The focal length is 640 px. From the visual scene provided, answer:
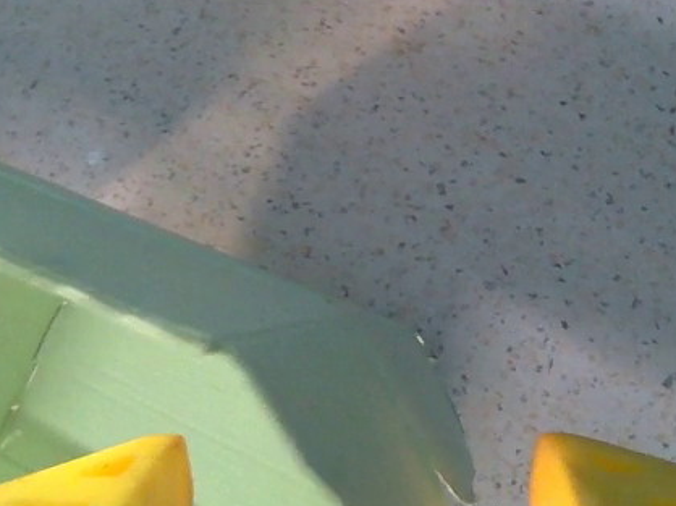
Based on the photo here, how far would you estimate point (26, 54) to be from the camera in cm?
33.1

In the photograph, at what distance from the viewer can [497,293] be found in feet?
0.714

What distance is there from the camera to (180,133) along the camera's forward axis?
0.282 meters

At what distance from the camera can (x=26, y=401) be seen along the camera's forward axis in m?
0.256

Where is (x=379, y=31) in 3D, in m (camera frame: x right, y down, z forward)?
(0.017, -0.091, 0.258)

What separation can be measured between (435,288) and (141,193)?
0.140m

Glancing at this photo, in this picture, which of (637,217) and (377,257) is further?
(377,257)

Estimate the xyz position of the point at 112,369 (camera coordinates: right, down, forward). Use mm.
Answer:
(-88, 45, 250)

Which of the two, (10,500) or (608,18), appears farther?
(608,18)

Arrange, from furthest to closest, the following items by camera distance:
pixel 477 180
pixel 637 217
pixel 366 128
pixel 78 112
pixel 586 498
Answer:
pixel 78 112, pixel 366 128, pixel 477 180, pixel 637 217, pixel 586 498

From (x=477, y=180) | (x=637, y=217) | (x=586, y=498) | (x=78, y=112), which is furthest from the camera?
(x=78, y=112)

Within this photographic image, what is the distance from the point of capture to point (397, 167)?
0.241m

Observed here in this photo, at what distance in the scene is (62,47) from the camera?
1.057 ft

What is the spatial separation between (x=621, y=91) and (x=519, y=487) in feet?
0.454

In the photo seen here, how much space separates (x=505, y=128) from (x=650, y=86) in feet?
0.167

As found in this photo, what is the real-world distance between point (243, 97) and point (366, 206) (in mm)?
79

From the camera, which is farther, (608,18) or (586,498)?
(608,18)

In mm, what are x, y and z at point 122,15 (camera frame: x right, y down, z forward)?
(-108, -119, 312)

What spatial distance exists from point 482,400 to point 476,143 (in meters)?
0.092

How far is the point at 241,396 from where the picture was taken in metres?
0.235

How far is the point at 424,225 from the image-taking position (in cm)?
23.2

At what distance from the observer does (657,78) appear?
214mm

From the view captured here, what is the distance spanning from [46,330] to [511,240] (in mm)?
185
